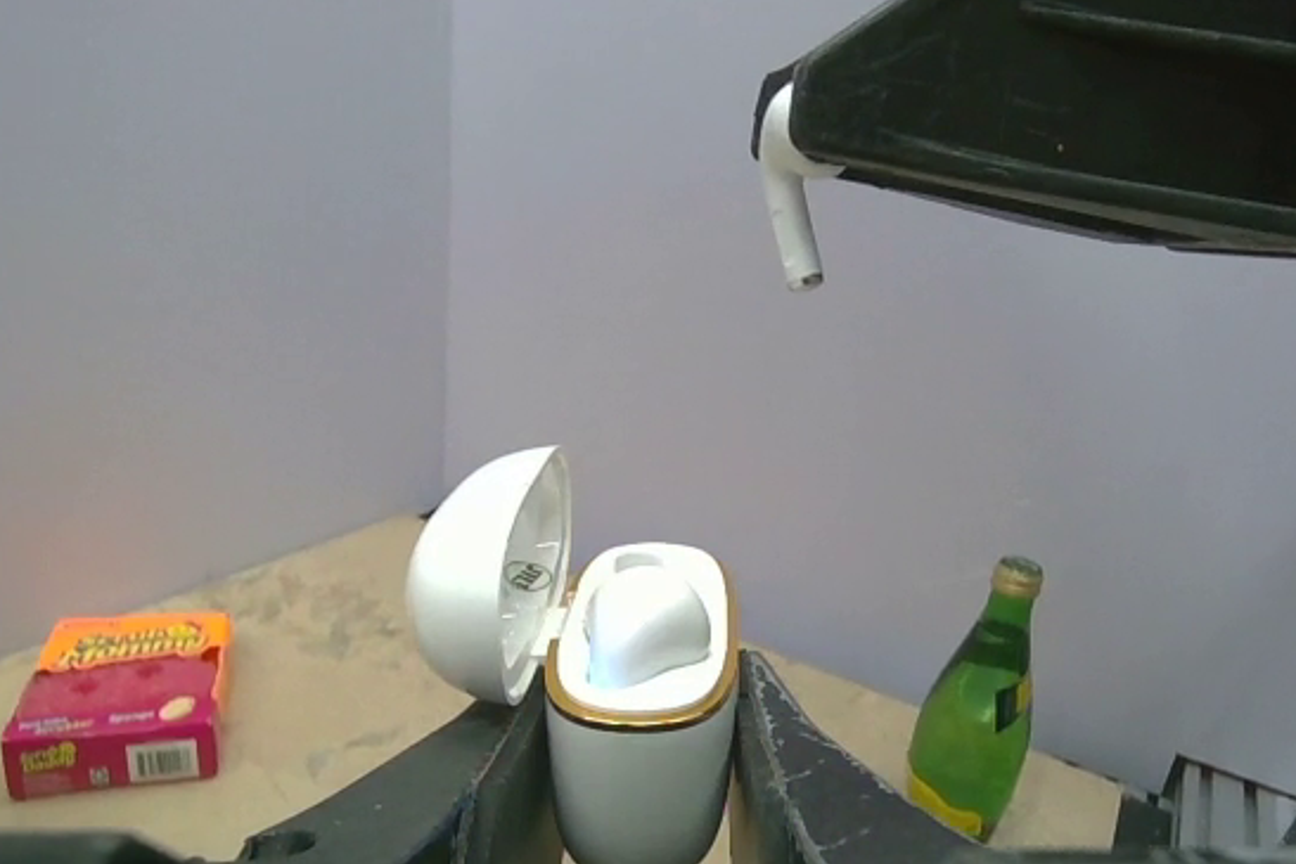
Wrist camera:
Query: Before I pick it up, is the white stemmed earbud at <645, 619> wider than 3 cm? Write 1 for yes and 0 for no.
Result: 0
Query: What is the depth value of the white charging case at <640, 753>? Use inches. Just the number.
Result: 3.9
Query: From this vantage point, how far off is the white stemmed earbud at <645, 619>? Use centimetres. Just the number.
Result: 10.7
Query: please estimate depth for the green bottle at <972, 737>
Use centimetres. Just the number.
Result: 54.5
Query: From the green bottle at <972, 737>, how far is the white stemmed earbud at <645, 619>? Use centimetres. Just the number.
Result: 48.3
